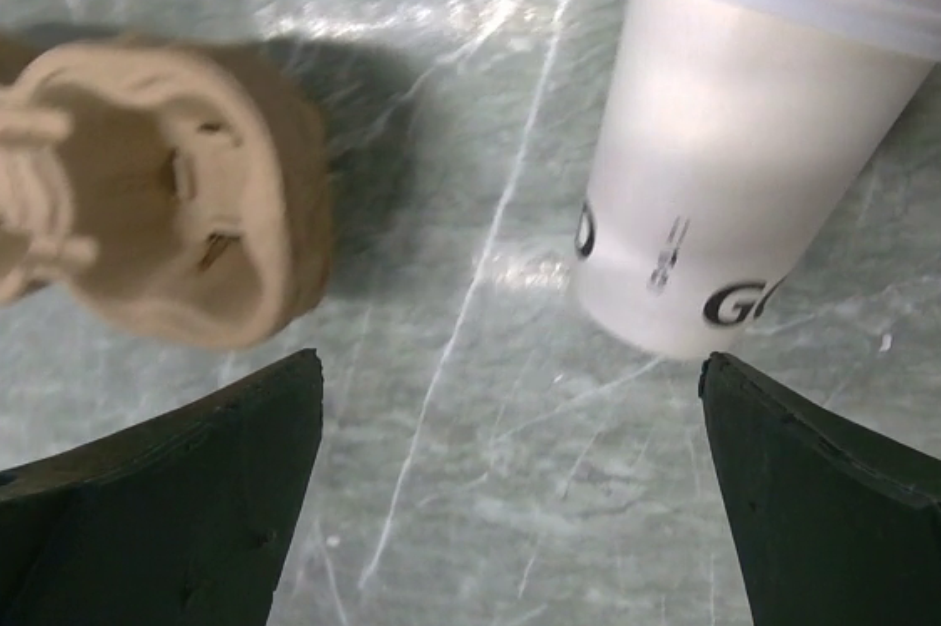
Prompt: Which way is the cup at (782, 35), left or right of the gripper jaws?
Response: Right.

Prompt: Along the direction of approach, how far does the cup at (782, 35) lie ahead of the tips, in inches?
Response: Around 2.0 inches.

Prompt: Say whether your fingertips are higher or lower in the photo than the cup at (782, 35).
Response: Lower.

